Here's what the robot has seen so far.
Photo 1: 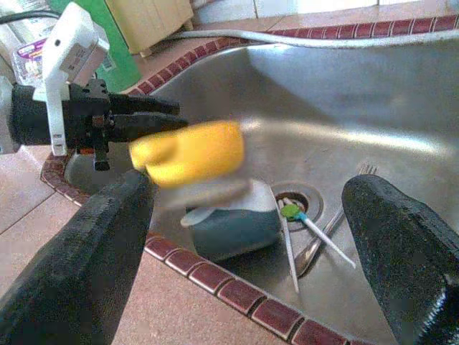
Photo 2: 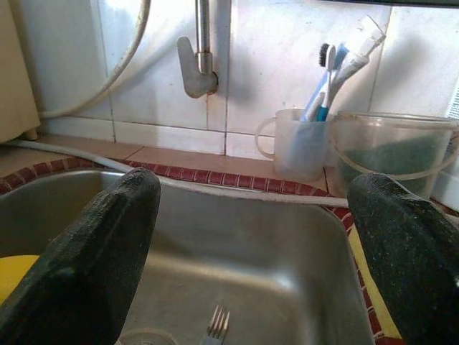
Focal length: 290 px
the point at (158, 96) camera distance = 430mm
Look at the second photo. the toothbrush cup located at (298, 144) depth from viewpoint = 348mm
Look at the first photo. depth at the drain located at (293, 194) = 385mm
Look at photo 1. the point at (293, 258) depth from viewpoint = 310mm
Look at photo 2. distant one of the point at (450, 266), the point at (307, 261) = the point at (307, 261)
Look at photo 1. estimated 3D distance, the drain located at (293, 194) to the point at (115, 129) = 240mm
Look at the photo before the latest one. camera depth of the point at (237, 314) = 131mm
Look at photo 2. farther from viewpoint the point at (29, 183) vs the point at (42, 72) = the point at (42, 72)
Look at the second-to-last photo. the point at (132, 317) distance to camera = 145mm
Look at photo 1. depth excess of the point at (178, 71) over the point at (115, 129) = 185mm
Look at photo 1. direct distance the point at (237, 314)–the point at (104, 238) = 89mm
